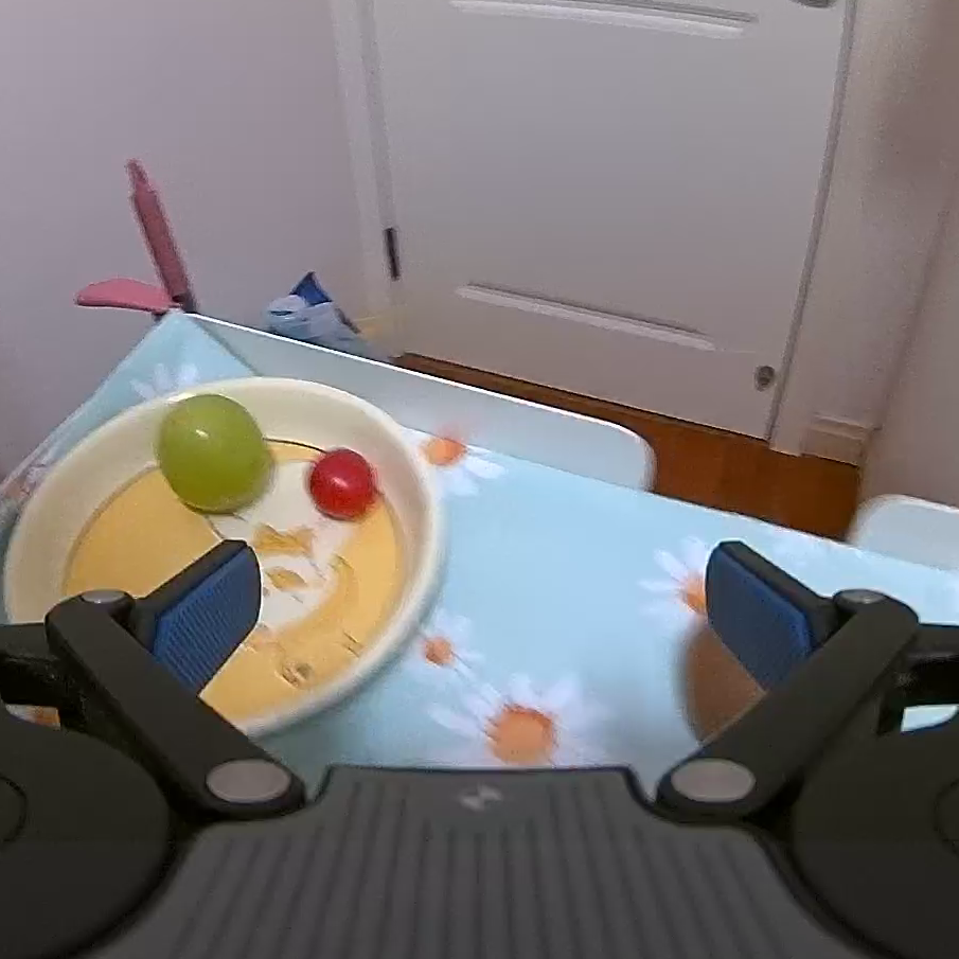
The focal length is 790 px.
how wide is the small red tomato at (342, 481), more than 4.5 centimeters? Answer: No
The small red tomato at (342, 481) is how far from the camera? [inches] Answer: 13.7 inches
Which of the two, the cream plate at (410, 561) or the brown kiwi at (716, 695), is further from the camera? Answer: The cream plate
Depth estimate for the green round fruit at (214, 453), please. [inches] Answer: 13.3 inches
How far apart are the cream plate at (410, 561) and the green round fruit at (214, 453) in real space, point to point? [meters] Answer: 0.100 meters
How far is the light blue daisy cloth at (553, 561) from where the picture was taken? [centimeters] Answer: 34.1 centimeters
